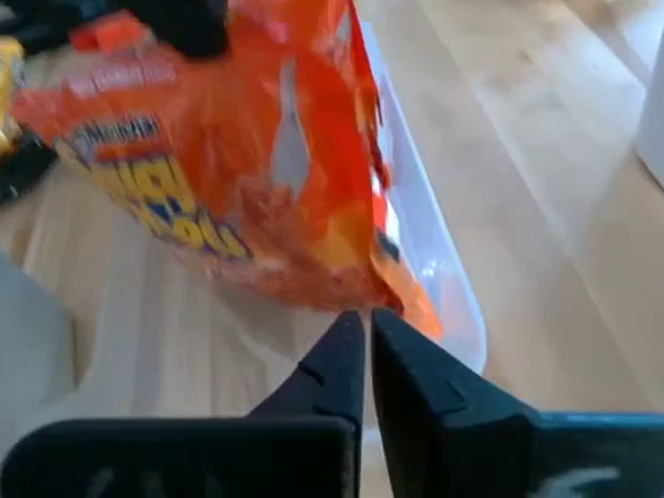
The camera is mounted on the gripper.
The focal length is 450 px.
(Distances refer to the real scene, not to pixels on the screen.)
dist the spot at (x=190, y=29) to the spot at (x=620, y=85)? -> 25.7 cm
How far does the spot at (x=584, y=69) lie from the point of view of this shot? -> 27.6 cm
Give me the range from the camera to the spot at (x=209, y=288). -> 24.5 cm
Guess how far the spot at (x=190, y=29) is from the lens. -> 11.3 cm
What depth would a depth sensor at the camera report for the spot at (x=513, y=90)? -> 27.9 cm
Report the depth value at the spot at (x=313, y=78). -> 12.4 cm
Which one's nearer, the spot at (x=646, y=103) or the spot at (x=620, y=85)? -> the spot at (x=646, y=103)
